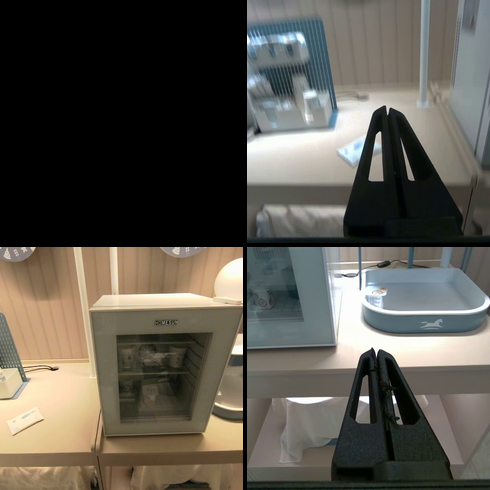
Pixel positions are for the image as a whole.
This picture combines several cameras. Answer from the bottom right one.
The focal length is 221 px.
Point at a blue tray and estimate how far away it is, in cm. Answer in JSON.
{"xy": [428, 319], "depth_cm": 53.8}
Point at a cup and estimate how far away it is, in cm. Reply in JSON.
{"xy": [376, 296], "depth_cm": 60.0}
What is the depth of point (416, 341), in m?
0.536
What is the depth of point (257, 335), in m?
0.490
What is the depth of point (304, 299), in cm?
43.9
